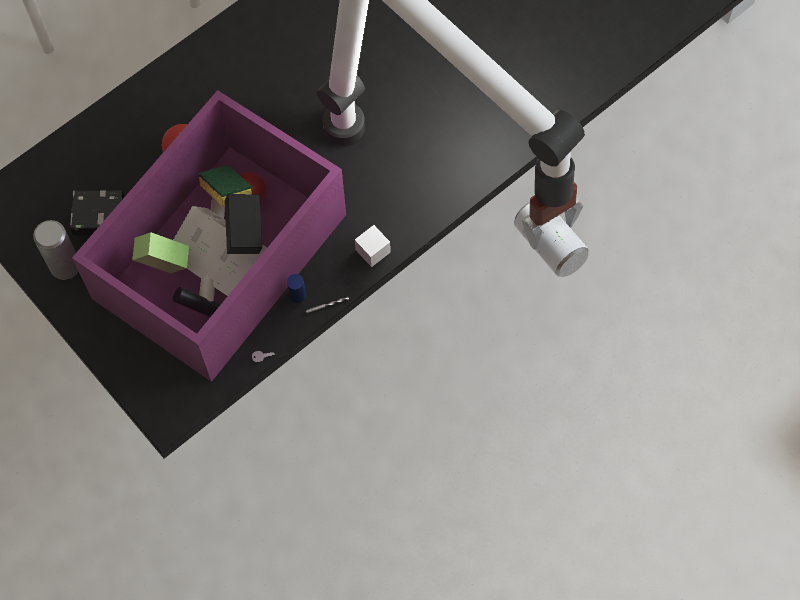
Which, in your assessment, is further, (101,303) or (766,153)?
(766,153)

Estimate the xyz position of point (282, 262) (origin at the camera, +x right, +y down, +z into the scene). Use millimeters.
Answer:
(-194, -62, 2636)

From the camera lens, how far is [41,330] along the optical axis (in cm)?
365.7

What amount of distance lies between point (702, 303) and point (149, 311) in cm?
156.8

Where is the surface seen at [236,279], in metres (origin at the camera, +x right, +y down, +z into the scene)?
(-0.272, -0.034, 2.660)

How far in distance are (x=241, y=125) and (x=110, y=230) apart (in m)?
0.294

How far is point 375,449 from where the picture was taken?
3.535m

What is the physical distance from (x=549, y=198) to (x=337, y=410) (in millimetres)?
1271

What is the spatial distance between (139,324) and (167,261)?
121 mm

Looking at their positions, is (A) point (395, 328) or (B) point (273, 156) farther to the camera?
(A) point (395, 328)

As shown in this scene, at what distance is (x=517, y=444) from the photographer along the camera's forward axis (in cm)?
353.5

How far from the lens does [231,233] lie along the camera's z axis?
2608 millimetres

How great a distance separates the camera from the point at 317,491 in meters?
3.500

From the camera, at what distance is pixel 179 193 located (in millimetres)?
2760

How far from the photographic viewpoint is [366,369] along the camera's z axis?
3609 millimetres

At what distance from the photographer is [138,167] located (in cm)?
282.6
